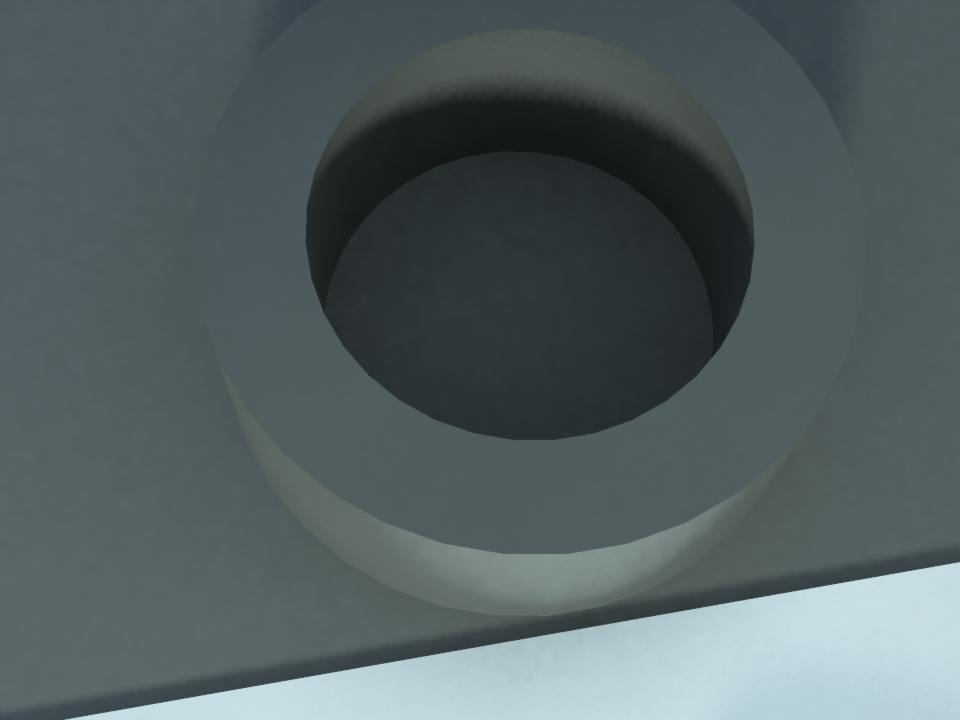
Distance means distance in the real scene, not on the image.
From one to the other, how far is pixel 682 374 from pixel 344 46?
0.091 metres

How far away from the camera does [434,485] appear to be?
28.4cm

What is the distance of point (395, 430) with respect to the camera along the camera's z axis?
0.287 meters

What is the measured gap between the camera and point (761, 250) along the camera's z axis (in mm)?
299

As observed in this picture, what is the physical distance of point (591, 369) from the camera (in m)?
0.342

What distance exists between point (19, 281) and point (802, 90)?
154 mm

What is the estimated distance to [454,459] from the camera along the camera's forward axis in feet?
0.936

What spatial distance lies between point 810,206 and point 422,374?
83 millimetres

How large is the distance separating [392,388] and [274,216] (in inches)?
2.11

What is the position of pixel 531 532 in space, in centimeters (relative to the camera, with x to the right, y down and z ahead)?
(0.8, 2.7, 28.2)

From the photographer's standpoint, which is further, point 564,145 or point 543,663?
point 564,145

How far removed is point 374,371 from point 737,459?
84mm

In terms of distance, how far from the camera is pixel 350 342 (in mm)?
343

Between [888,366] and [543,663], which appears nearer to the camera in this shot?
[543,663]

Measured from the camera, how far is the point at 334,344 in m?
0.292

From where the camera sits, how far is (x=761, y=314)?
0.295m

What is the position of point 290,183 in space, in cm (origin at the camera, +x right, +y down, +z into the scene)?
(-3.2, -3.0, 30.1)

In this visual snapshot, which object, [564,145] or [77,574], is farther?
[564,145]

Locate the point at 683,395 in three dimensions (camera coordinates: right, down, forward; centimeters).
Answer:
(3.3, 0.6, 29.0)

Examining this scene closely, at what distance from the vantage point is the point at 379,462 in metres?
0.285
